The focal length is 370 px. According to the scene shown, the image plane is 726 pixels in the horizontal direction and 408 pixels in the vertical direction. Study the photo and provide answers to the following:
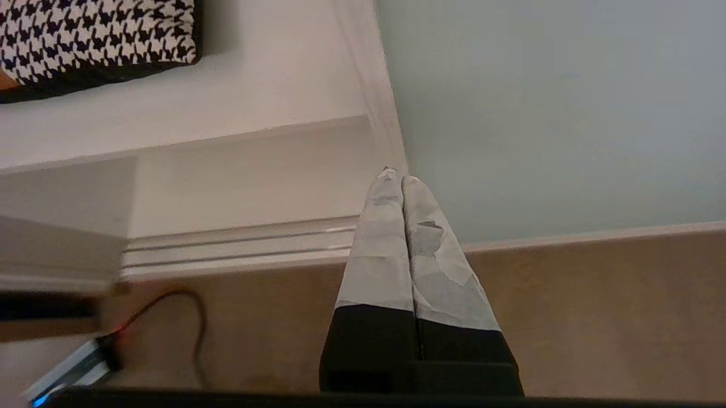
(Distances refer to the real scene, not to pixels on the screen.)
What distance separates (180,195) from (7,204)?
0.349 metres

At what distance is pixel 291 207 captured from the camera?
3.034ft

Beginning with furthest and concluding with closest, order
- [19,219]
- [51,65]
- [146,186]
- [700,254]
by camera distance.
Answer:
[146,186]
[700,254]
[19,219]
[51,65]

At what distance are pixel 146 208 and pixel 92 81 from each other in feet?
1.990

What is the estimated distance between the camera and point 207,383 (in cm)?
89.1

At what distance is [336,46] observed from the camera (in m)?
0.450

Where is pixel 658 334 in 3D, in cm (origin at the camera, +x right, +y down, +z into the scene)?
(65.3, 28.8, 79.3)

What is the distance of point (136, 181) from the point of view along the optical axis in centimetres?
99.5

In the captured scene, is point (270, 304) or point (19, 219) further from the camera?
point (270, 304)

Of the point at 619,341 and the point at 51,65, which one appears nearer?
the point at 51,65

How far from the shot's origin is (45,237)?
0.756 metres

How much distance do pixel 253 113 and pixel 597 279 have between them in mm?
841

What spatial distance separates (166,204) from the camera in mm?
977

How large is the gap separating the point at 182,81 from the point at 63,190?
20.91 inches

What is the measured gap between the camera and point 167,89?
0.478 metres

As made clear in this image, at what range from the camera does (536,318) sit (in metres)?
0.836

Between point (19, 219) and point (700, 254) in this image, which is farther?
point (700, 254)

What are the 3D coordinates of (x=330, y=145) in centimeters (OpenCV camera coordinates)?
(-8.6, -15.4, 95.1)

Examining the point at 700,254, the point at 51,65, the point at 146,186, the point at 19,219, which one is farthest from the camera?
the point at 146,186

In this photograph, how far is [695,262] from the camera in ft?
2.713

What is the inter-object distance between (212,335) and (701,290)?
1166 millimetres

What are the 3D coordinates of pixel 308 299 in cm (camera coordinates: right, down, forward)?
(-14.2, 24.1, 92.5)

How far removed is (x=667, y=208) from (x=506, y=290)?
37.1 cm
